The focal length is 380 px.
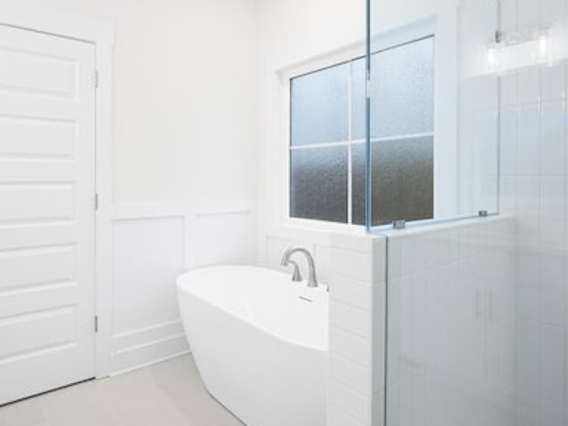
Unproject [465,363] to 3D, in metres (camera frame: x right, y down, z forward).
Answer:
(0.55, 0.47, 1.39)

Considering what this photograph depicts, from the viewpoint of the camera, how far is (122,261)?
88.6 inches

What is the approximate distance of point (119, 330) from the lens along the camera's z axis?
226 cm

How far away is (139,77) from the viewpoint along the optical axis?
2.24 meters

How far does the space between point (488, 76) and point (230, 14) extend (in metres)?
1.87

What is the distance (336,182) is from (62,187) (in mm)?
1717

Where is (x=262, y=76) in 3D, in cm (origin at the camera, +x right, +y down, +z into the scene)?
(-18, -106, 290)

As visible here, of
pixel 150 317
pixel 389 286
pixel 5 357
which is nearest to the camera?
pixel 389 286

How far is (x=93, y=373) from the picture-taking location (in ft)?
7.09

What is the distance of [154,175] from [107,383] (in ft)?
4.12

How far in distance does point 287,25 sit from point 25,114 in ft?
6.02

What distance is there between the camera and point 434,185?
1433mm

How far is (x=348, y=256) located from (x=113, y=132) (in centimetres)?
167

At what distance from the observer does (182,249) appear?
8.35ft

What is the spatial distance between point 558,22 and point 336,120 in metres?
1.32

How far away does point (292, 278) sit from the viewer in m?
2.55

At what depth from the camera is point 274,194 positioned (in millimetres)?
2897

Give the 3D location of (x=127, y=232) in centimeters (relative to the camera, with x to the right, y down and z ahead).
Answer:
(-98, 12, 226)

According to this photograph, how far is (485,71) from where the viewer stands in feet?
5.17

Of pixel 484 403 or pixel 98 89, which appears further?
pixel 98 89

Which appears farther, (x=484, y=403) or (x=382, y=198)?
(x=484, y=403)

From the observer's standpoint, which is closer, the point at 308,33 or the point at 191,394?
the point at 191,394

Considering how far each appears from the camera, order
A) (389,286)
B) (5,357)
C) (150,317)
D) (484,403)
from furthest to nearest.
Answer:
(150,317) > (5,357) > (484,403) > (389,286)
